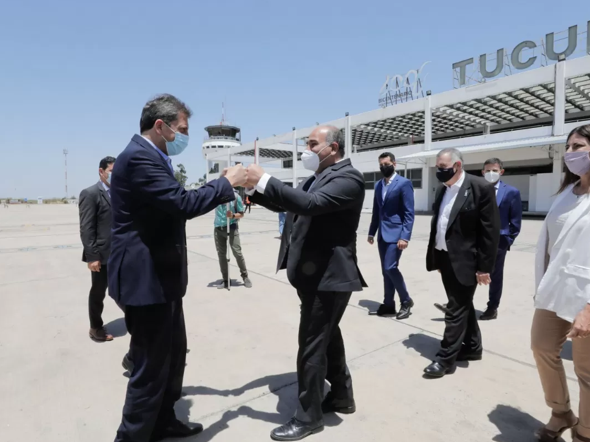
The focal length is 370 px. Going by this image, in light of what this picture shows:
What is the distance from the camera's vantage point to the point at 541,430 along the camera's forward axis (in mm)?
2247

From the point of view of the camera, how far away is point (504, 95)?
23305 millimetres

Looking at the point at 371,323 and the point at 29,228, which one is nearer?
the point at 371,323

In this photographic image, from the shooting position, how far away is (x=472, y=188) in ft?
10.6

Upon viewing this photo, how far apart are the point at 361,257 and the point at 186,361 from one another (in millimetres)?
5712

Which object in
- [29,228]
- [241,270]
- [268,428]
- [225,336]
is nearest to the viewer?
[268,428]

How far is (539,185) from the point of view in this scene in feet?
72.3

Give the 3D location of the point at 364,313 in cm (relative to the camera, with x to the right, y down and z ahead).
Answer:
(90, 119, 474)

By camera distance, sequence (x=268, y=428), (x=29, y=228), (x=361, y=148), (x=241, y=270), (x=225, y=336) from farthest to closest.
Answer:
(x=361, y=148), (x=29, y=228), (x=241, y=270), (x=225, y=336), (x=268, y=428)

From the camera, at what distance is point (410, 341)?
12.5 feet

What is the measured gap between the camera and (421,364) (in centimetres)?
331

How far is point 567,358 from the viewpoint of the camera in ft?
10.9

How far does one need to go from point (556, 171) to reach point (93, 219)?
23946mm

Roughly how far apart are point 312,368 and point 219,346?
5.82 feet

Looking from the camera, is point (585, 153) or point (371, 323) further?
point (371, 323)

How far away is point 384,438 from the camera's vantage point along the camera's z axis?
2321 mm

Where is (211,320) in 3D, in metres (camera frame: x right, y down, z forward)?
(-1.03, 1.24, 4.72)

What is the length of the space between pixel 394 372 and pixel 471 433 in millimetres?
889

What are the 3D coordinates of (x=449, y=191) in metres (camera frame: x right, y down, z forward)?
(1.44, -0.28, 3.43)

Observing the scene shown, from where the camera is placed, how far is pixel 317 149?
2543mm

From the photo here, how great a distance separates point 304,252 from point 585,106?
32.3 meters

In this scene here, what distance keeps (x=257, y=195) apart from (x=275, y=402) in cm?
159

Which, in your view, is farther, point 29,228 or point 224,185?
point 29,228
